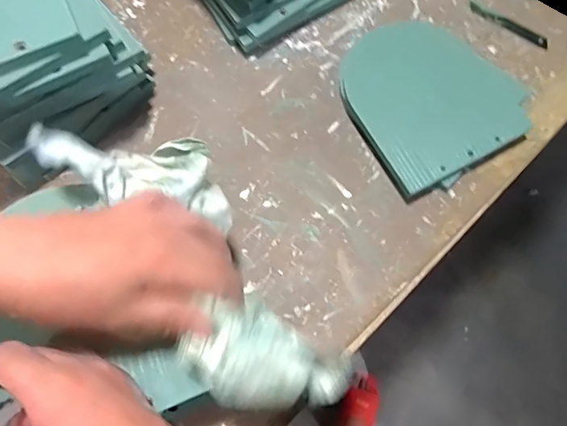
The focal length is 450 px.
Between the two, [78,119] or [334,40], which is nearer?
[78,119]

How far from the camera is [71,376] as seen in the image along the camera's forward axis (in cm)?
23.2

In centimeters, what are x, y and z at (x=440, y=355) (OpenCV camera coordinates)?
(48.5, 44.0, 137.6)

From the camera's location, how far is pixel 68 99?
0.38 metres

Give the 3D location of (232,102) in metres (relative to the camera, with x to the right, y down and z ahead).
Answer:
(-0.054, -0.119, 0.476)

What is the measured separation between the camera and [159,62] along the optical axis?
497 millimetres

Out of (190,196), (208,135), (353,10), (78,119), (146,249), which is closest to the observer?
(146,249)

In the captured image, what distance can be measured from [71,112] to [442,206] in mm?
359

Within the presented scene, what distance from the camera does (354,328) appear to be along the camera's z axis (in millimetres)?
407

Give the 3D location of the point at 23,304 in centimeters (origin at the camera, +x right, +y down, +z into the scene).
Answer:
(-12.3, 4.3, 21.4)

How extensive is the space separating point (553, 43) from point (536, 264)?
1475mm

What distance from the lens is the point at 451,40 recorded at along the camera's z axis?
0.47m

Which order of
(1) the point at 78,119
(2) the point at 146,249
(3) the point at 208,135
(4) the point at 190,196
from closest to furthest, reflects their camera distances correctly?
(2) the point at 146,249 → (4) the point at 190,196 → (1) the point at 78,119 → (3) the point at 208,135

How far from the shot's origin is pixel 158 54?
49.9 centimetres

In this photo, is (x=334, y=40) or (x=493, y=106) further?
(x=334, y=40)

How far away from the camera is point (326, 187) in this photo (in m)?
0.45

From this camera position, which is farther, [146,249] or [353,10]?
[353,10]

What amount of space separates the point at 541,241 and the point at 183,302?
1854 millimetres

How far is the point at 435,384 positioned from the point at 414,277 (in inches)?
42.05

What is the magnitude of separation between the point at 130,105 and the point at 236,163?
0.422 ft

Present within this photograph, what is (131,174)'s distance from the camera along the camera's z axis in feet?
1.06

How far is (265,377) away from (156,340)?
81mm

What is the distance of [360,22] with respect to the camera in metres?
0.51
